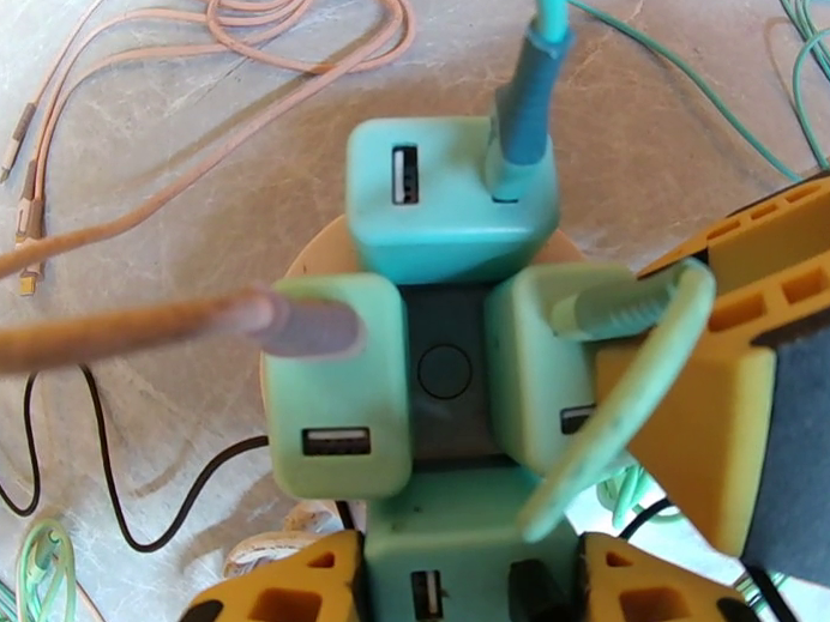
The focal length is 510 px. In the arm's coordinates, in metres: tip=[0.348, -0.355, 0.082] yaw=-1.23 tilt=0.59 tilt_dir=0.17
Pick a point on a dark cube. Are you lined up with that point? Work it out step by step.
Dark cube: pixel (444, 372)
Spot straight below the gripper: (474, 549)
Gap right in the image ≈ -0.005 m
Gap up in the image ≈ 0.035 m
Image right, in the arm's axes = (cos(yaw), sin(yaw)) = (cos(-1.23), sin(-1.23)) = (0.334, -0.942)
Image up, in the arm's axes = (-sin(yaw), cos(yaw)) = (0.942, 0.334)
Move = gap right × image right + gap up × image up = -0.005 × (0.334, -0.942) + 0.035 × (0.942, 0.334) = (0.031, 0.016) m
New position = tip + move = (0.348, -0.355) + (0.031, 0.016) = (0.379, -0.339) m
Length of the move = √(0.031² + 0.016²) = 0.035 m
Lined up (within 0.02 m)? 0.035 ≥ 0.02, so no
